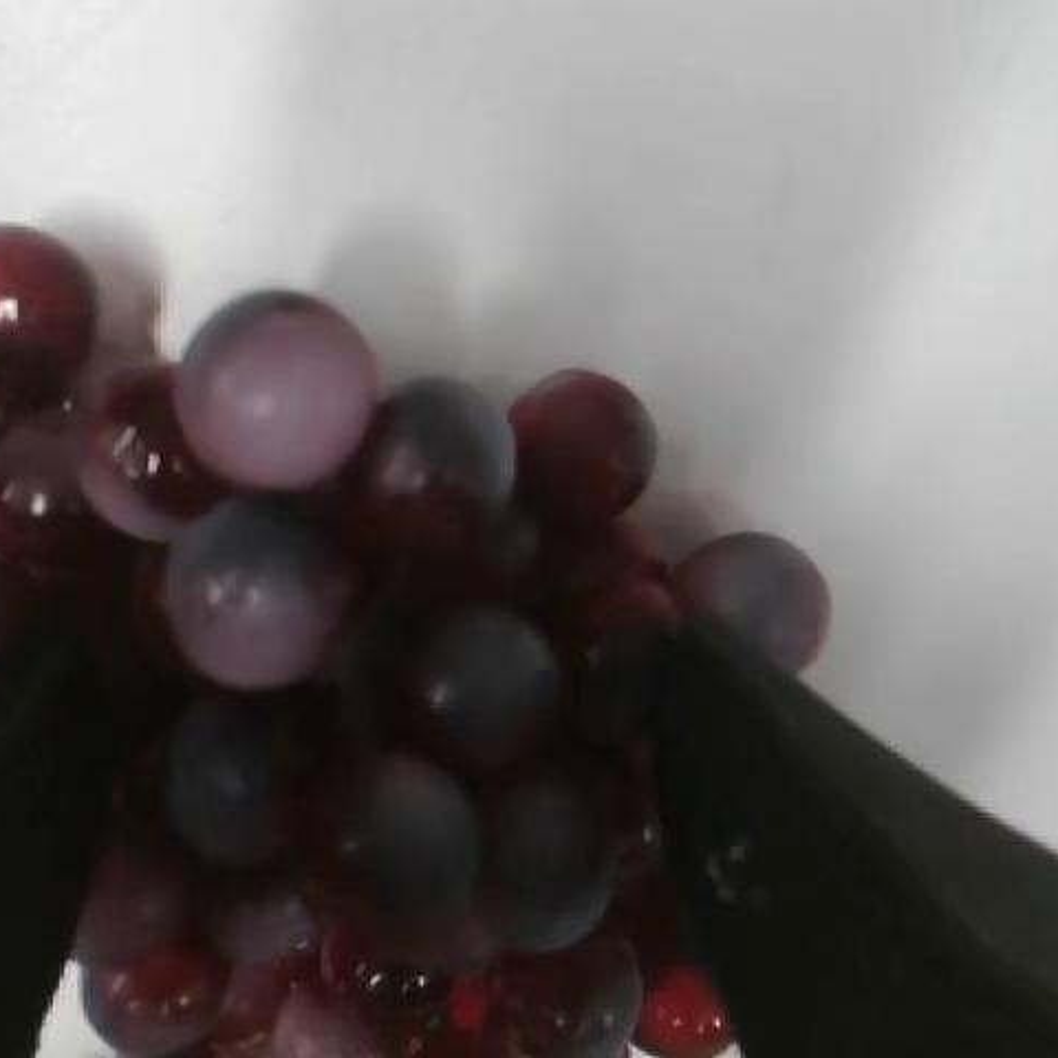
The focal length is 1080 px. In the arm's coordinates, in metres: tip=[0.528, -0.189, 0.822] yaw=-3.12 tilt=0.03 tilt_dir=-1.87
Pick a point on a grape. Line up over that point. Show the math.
Grape: pixel (258, 600)
Where the gripper would land: (388, 715)
Error right in the picture ≈ -0.012 m
Error up in the picture ≈ 0.024 m
Picture right, in the arm's axes = (cos(yaw), sin(yaw)) = (cos(-3.12), sin(-3.12)) = (-1.000, -0.022)
Picture up, in the arm's axes = (-sin(yaw), cos(yaw)) = (0.022, -1.000)
Move = error right · picture right + error up · picture up = -0.012 · (-1.000, -0.022) + 0.024 · (0.022, -1.000) = (0.013, -0.024) m
Goal = tip + move = (0.528, -0.189) + (0.013, -0.024) = (0.541, -0.213) m
Distance to move = √(0.013² + (-0.024)²) = 0.027 m
Lined up already (within 0.02 m)? 0.027 ≥ 0.02, so no
